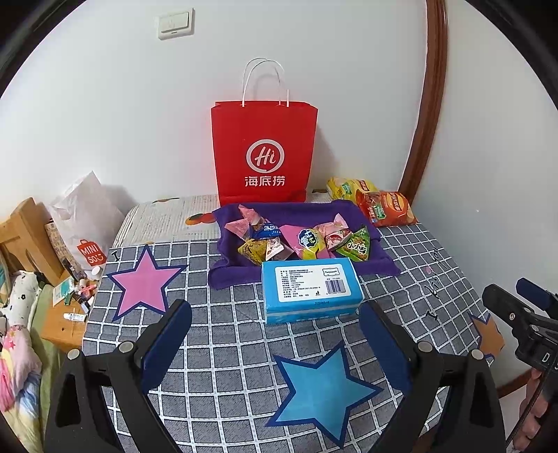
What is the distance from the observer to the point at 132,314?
0.31 m

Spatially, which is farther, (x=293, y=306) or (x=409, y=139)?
(x=409, y=139)

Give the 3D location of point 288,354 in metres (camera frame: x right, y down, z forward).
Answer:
(0.020, 0.169, 0.293)

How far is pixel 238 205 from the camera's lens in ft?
1.54

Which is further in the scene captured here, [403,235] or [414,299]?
[403,235]

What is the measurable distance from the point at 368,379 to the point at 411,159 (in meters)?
0.76

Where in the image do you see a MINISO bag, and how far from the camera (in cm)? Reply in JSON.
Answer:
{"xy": [91, 251], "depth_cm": 45.5}

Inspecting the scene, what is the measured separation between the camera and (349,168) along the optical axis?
0.66m

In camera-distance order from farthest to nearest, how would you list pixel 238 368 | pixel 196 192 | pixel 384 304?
pixel 196 192 → pixel 384 304 → pixel 238 368

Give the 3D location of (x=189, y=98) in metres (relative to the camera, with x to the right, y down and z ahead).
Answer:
(-0.214, -0.360, 0.418)

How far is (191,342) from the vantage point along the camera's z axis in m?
0.29

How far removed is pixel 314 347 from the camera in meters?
0.30

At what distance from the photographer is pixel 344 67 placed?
1.387ft

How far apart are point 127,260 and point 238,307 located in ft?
0.91

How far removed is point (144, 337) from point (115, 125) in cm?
61.3

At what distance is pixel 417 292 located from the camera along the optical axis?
1.236 feet

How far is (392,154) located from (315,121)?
0.41 m

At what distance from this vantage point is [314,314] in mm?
325

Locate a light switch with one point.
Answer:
(175,24)
